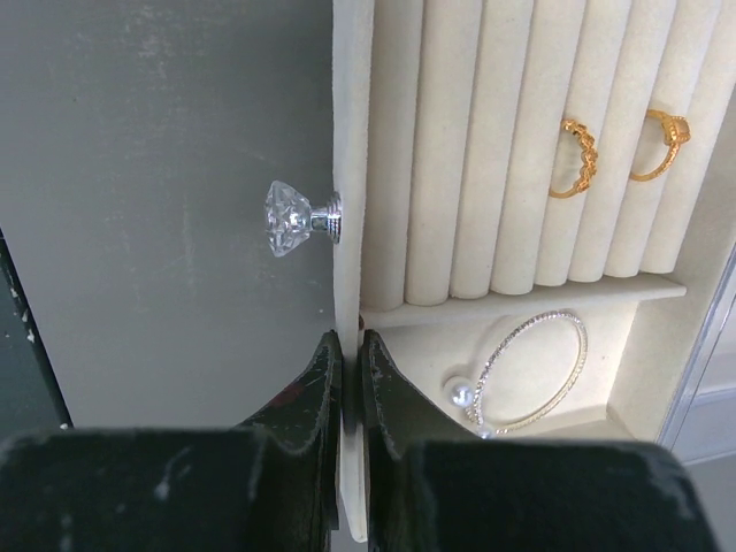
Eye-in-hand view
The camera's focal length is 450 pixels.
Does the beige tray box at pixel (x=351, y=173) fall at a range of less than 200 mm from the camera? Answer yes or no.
Yes

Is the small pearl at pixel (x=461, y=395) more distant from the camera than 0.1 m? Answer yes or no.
Yes

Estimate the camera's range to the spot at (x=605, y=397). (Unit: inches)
I'd say 9.2 in.

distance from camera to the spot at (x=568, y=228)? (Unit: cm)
The depth is 18.5 cm.

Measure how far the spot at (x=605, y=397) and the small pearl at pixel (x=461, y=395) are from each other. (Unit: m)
Looks like 0.085 m.

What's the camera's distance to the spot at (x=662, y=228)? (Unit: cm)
Roughly 19.4 cm.

